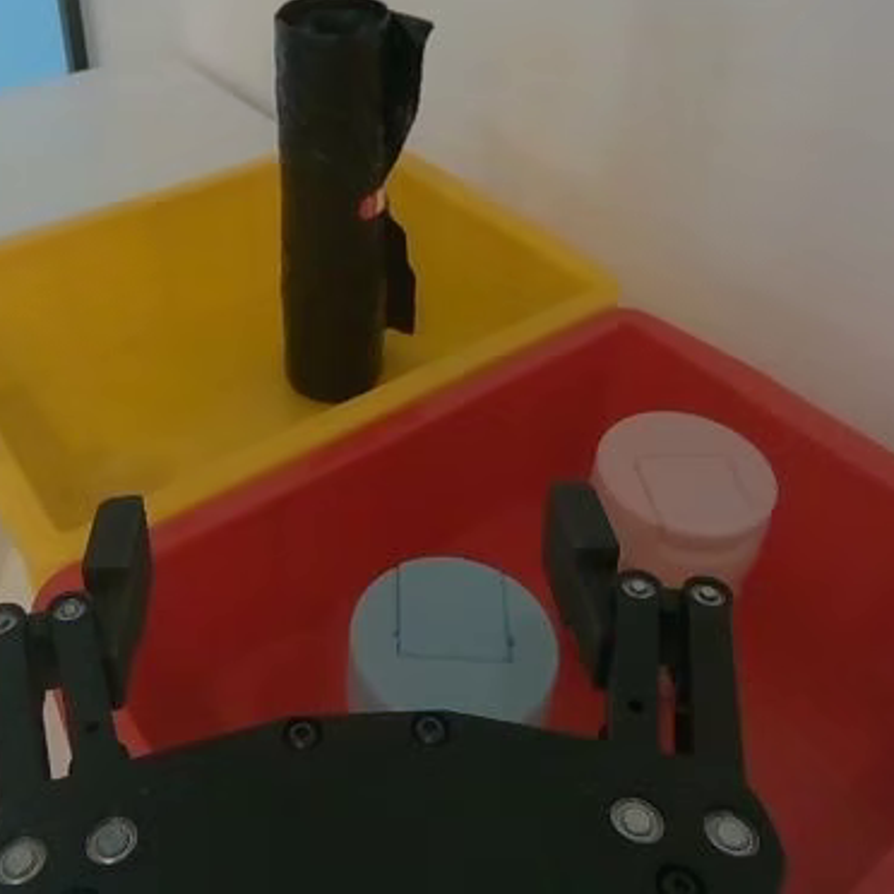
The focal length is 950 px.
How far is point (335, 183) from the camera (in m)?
0.338
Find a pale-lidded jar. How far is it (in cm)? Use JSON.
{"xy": [683, 489], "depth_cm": 25.7}
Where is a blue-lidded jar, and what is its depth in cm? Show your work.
Position in the image: (440, 633)
Endpoints: (352, 628), (558, 646)
Apparent size = sqrt((558 - 352)^2 + (646 - 628)^2) = 207 px
Real size: about 4.8 cm
Depth = focal length * real size / apparent size = 950 * 4.8 / 207 = 22.0 cm
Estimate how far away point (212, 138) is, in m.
0.622
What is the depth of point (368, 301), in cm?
37.2
